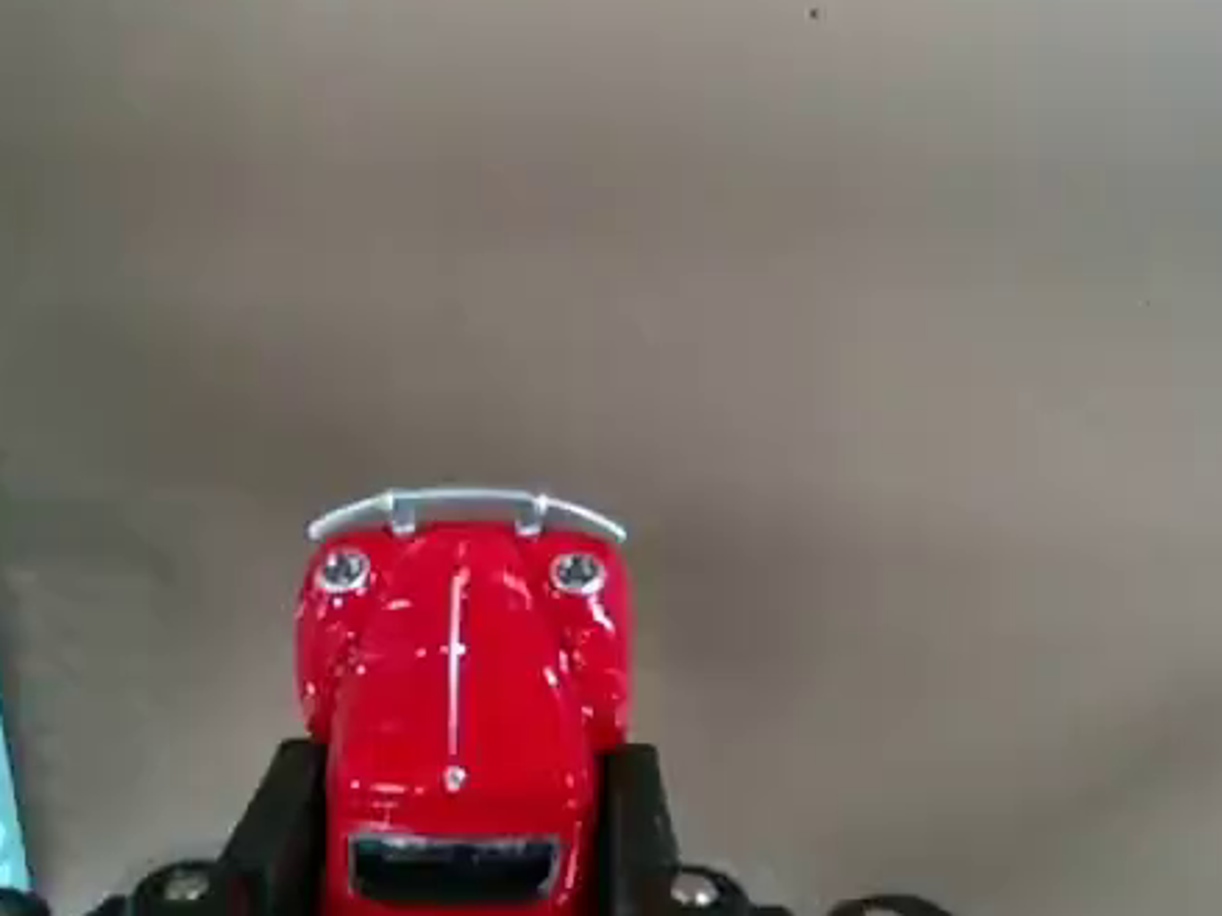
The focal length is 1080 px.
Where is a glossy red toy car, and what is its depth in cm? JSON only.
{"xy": [460, 611], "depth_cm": 14.1}
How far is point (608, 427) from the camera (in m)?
0.42
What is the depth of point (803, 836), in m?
0.46
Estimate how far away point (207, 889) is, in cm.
10.7
